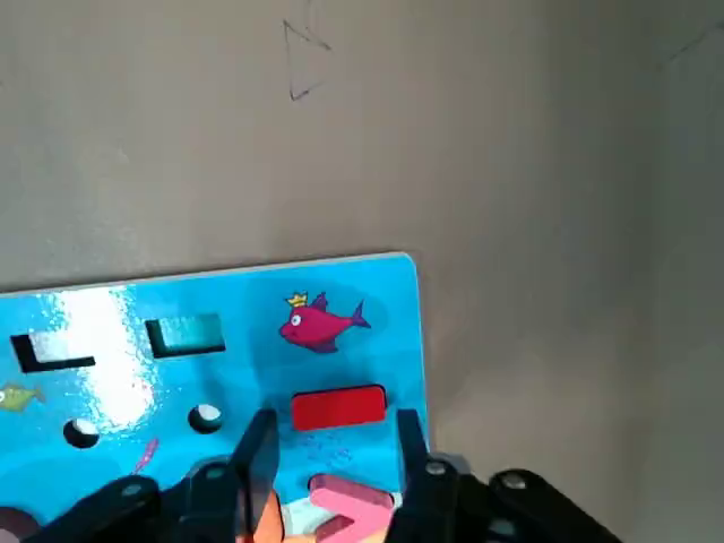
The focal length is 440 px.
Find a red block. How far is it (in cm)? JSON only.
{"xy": [363, 404], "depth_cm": 15.7}
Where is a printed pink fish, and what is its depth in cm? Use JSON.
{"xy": [312, 328], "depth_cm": 15.4}
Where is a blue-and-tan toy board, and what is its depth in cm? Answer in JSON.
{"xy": [154, 350], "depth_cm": 15.3}
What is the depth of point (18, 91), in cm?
13.1
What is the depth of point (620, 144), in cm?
14.6
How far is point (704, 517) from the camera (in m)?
0.19
